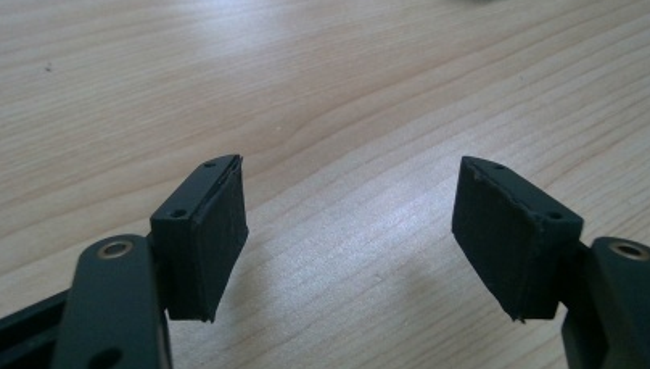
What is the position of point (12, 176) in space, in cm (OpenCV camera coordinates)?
(-11.8, -0.3, 13.2)

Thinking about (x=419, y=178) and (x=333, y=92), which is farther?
(x=333, y=92)

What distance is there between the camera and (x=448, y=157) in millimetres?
143

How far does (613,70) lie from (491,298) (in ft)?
0.473

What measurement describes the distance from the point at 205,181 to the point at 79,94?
0.112 m

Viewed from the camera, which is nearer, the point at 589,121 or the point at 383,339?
the point at 383,339

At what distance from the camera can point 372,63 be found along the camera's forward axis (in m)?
0.169

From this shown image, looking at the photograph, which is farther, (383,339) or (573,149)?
(573,149)

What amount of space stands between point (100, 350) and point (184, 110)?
120mm

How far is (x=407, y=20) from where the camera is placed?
0.614ft

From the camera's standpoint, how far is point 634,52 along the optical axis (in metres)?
0.181

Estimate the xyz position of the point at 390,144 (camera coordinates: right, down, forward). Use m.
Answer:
(0.027, -0.017, 0.145)

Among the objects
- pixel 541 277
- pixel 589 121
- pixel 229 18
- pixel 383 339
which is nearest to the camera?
pixel 541 277

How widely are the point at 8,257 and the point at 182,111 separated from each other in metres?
0.078

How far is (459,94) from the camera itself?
161mm

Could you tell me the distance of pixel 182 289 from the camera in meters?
0.074

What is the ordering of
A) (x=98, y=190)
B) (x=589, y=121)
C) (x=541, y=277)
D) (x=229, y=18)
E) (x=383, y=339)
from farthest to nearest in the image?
(x=229, y=18)
(x=589, y=121)
(x=98, y=190)
(x=383, y=339)
(x=541, y=277)

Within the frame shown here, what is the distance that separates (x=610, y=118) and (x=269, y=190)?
0.515 ft

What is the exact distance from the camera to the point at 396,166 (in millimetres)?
140

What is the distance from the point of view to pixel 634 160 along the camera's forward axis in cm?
14.5

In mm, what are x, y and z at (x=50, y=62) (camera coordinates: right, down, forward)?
(-128, -57, 163)

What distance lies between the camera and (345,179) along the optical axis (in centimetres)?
13.6

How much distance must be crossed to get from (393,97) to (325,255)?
0.080 m
